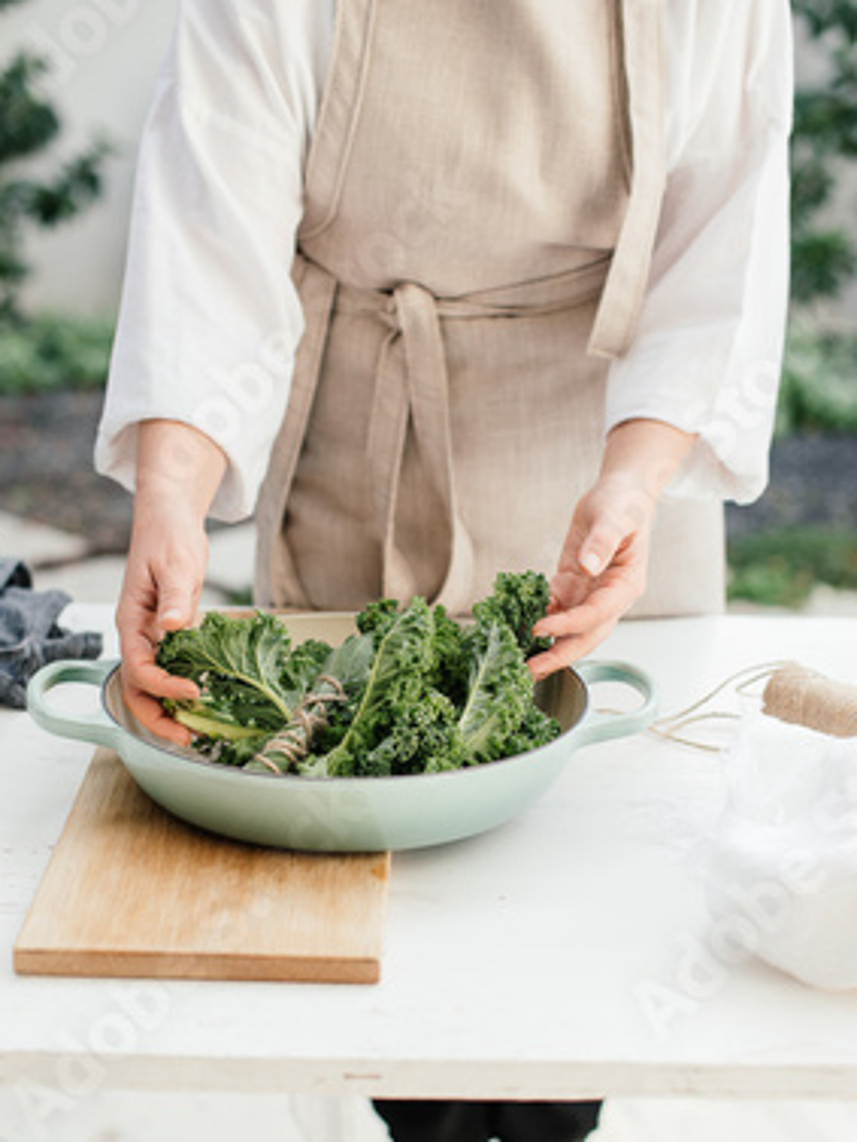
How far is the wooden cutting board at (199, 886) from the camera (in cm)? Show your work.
Endpoints: (47, 863), (387, 884)
True span ≈ 24.5 cm
Span in pixels = √((387 - 47)² + (884 - 863)²) = 341 px
Focal length ≈ 1530 px
Depth = focal length × true span / span in pixels = 1530 × 24.5 / 341 = 109.9 cm
